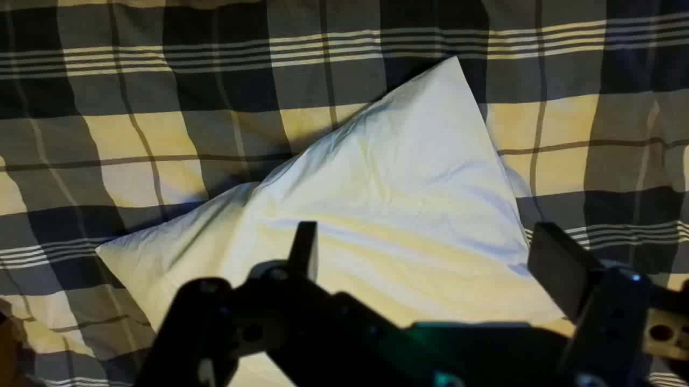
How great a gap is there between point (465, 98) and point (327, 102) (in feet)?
0.622

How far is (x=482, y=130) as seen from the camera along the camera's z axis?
1.781 ft

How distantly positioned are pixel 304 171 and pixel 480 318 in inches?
14.29

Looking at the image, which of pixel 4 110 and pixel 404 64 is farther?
pixel 4 110

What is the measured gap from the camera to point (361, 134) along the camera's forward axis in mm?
530

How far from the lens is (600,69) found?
532mm

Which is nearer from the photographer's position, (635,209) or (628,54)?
(628,54)

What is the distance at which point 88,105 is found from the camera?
0.599m

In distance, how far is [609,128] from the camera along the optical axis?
564 millimetres

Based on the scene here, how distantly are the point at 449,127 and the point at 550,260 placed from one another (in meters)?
0.411

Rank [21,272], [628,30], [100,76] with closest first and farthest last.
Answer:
[628,30], [100,76], [21,272]

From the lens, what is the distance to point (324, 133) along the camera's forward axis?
0.583 meters

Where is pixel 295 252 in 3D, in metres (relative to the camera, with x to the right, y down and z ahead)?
(-0.017, 0.019, 0.131)

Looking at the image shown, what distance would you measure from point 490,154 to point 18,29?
2.300ft

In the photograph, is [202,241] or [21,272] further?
[21,272]

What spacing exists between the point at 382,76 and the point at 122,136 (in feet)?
1.352

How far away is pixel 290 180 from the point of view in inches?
21.29

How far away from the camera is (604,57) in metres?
0.526

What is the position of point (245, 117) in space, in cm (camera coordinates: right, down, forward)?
(-15.1, -11.6, 58.9)

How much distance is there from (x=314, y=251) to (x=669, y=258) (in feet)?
2.349

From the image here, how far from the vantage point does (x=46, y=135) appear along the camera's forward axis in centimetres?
61.8

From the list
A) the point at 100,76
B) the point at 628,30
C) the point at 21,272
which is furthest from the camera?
the point at 21,272

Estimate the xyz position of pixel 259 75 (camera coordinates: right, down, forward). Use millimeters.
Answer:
(-125, -170, 560)
